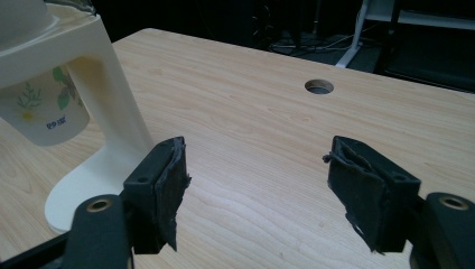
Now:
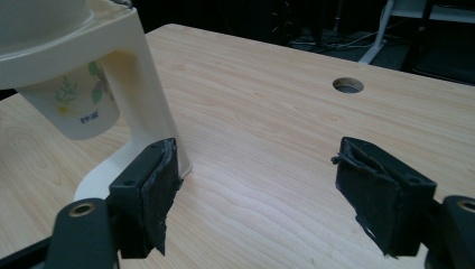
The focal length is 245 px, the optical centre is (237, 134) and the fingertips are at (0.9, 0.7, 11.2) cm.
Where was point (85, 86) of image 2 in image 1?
[49, 92]
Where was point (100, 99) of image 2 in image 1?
[67, 104]
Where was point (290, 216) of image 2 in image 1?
[261, 214]
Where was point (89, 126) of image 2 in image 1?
[56, 131]
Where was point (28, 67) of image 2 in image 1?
out of view
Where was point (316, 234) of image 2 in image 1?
[285, 230]
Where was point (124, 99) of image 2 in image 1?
[94, 104]
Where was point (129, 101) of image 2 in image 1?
[99, 106]
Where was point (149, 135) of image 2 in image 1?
[122, 139]
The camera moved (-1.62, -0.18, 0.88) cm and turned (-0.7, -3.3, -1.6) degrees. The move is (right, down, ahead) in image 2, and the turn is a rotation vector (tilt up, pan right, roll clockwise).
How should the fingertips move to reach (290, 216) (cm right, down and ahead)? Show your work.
Same point in image 1: (261, 214)
Lens distortion: small
Without the rotation = (261, 214) rotated by (0.7, 3.3, 1.6) degrees = (273, 212)
Parallax in x = 273 - 290 = -17 px
Pixels from centre = 273 - 237 = 36 px
Depth = (focal length * move right - pixels from centre * move ahead) / parallax = (245 * (-1.62) - 36 * 0.88) / (-17) = (-396.9 - 31.68) / (-17) = -428.58 / (-17) = 25.2 cm
Right of the camera: about 5.6 cm
Down from the camera: about 8.6 cm
From the fingertips = (right, down, depth) - fingertips = (5.6, 8.6, 25.2) - (0.9, 0.7, 11.2) = (4.7, 7.9, 14.0) cm
Between the fingers? no
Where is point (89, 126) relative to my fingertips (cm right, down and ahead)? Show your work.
Same point in image 1: (56, 131)
Lens distortion: small
Without the rotation = (56, 131) rotated by (0.7, 3.3, 1.6) degrees = (77, 124)
Parallax in x = 77 - 89 = -12 px
Pixels from centre = 77 - 237 = -160 px
Depth = (focal length * move right - pixels from centre * move ahead) / parallax = (245 * (-1.62) - (-160) * 0.88) / (-12) = (-396.9 - (-140.8)) / (-12) = -256.1 / (-12) = 21.3 cm
Right of the camera = (x - centre x) * depth / focal length = (89 - 237) * 21.3 / 245 = -12.9 cm
Down from the camera = (y - centre y) * depth / focal length = (126 - 134) * 21.3 / 245 = -0.7 cm
From the fingertips = (right, down, depth) - fingertips = (-12.9, -0.7, 21.3) - (0.9, 0.7, 11.2) = (-13.8, -1.4, 10.1) cm
Between the fingers? no
